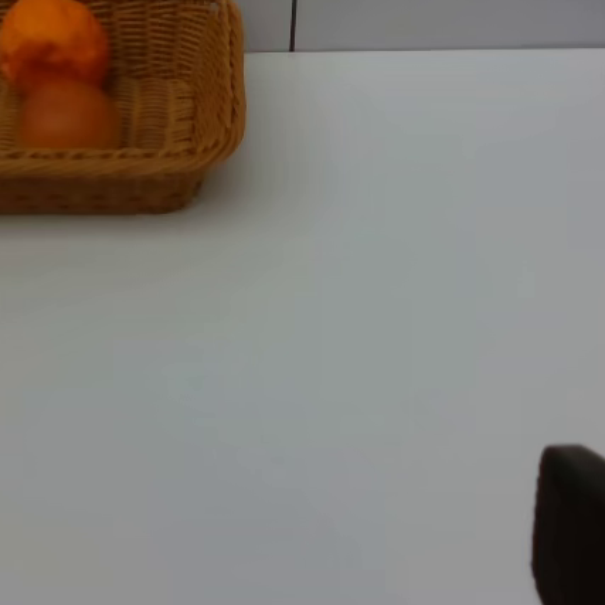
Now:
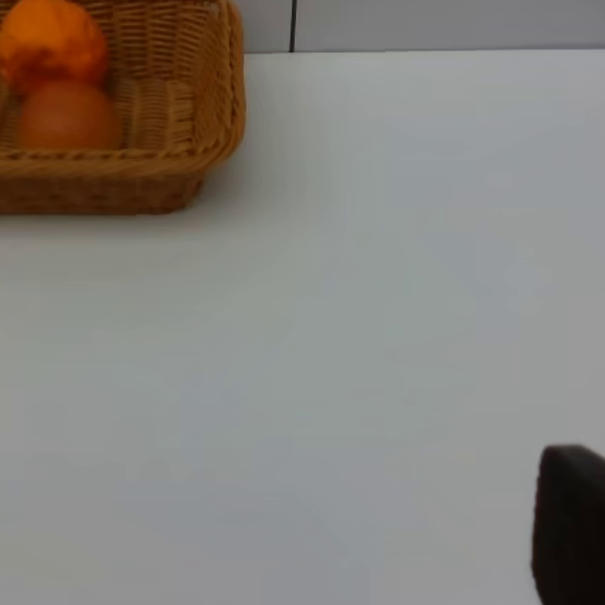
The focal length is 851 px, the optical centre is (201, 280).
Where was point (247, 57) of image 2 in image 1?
[247, 56]
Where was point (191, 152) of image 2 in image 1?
[191, 151]
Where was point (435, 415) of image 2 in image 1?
[435, 415]
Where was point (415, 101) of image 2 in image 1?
[416, 100]
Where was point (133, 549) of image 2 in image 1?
[133, 548]
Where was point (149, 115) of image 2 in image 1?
[149, 114]
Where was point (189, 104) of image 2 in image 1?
[189, 103]
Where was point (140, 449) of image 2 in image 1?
[140, 449]
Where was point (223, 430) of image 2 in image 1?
[222, 429]
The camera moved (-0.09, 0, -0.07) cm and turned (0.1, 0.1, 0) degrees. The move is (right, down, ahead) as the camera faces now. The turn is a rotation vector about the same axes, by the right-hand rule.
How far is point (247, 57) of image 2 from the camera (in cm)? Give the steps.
Same point in image 1: (247, 56)
Lens distortion: small
Without the rotation = (247, 56) rotated by (-0.1, -0.1, 0) degrees = (245, 58)
Parallax in x = 245 − 247 = -2 px, too small to triangulate
Depth by eye ≈ 67.8 cm
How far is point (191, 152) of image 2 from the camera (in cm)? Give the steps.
Same point in image 1: (191, 151)
Lens distortion: small
Without the rotation = (191, 151) rotated by (-0.1, -0.1, 0) degrees = (190, 153)
Parallax in x = 190 − 191 = -1 px, too small to triangulate
Depth by eye ≈ 49.9 cm
